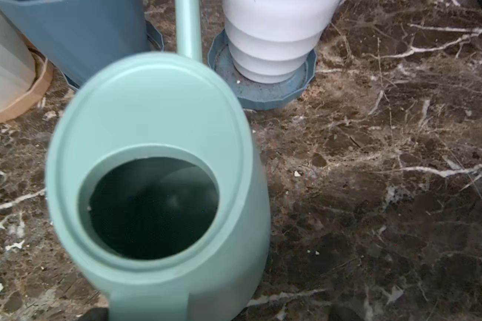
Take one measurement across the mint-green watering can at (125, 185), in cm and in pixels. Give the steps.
Actual size ≈ 7.8 cm
Edge pixels: (49, 209), (254, 147)
Apparent size = √((254 − 49)² + (209 − 147)²) = 214 px
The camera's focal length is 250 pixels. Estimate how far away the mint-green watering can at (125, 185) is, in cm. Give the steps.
Distance = focal length × actual size ÷ apparent size = 250 × 7.8 ÷ 214 = 9.1 cm
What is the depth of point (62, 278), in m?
0.239
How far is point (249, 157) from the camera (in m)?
0.092
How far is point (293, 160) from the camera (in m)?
0.281
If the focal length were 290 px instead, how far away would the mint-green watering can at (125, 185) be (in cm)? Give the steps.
Distance = focal length × actual size ÷ apparent size = 290 × 7.8 ÷ 214 = 10.6 cm
